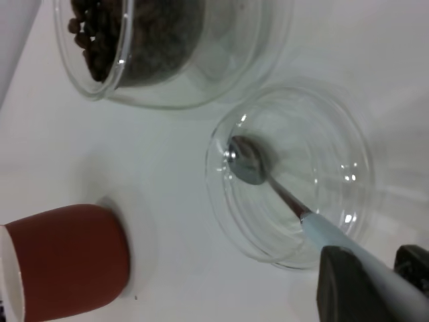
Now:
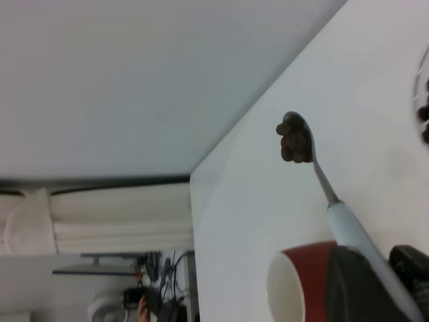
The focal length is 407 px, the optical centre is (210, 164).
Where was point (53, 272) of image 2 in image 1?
out of view
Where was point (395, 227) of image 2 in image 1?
[125, 180]
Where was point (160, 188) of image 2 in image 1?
out of view
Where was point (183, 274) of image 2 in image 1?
out of view
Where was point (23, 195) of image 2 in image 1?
out of view
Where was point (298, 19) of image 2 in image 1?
out of view
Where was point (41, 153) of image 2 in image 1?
out of view
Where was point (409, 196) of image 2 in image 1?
[131, 145]
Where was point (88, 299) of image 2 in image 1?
out of view
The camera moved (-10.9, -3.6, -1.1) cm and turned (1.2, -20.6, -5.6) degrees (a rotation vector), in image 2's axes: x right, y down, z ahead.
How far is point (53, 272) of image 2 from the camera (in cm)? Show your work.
In image 1: out of view, so can't triangulate
Depth ≈ 201.3 cm
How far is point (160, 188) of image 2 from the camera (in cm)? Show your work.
In image 1: out of view, so can't triangulate
Depth ≈ 99.6 cm
